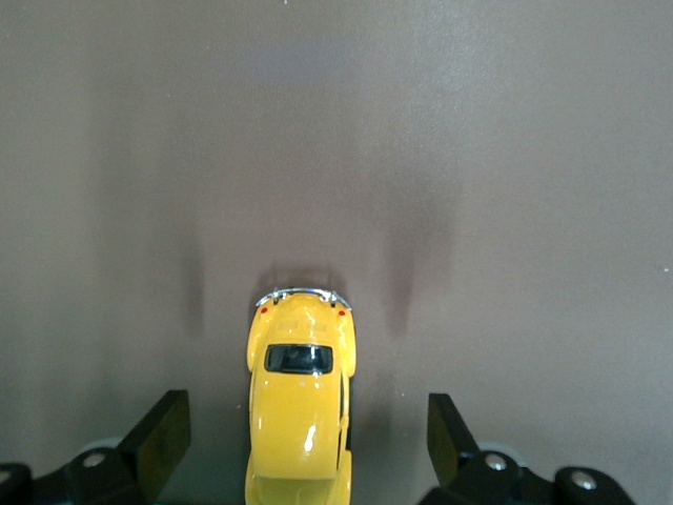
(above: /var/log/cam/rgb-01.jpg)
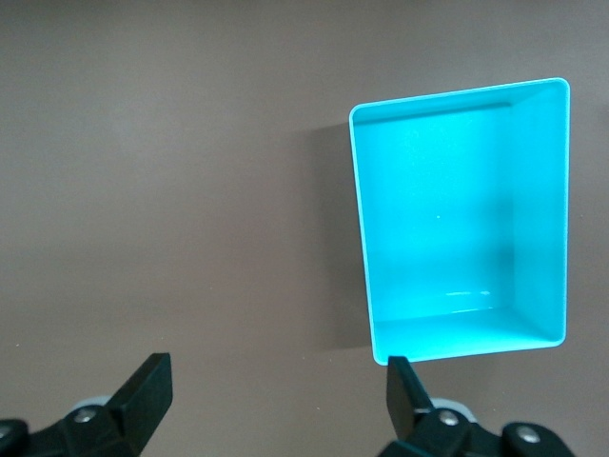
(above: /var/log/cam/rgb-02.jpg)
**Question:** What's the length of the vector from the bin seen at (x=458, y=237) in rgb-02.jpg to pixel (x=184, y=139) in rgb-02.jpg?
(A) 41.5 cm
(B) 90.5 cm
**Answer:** A

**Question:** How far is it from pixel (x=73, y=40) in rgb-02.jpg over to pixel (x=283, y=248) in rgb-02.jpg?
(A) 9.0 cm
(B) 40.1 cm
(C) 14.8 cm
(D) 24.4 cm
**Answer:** B

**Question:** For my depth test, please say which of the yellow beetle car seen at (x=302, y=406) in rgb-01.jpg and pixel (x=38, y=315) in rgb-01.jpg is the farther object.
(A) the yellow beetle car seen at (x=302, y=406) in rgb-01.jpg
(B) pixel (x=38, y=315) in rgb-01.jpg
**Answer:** B

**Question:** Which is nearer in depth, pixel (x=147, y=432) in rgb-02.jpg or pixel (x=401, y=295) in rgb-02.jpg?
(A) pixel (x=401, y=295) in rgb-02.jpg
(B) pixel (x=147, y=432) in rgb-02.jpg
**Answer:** B

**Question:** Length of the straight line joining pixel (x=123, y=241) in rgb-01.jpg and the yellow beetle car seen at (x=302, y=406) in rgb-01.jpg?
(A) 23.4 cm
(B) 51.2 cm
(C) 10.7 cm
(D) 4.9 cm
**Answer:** C

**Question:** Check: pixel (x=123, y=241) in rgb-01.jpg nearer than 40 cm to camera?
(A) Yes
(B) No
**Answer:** A

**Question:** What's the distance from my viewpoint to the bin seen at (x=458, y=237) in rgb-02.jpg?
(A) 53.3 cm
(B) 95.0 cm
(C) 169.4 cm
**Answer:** A

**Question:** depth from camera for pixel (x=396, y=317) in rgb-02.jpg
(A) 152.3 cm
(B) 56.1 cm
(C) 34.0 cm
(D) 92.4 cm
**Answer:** B

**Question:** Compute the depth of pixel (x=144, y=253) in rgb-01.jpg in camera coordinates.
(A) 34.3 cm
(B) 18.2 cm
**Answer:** B

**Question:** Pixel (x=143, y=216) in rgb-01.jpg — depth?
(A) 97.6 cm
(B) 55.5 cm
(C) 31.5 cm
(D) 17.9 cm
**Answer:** D

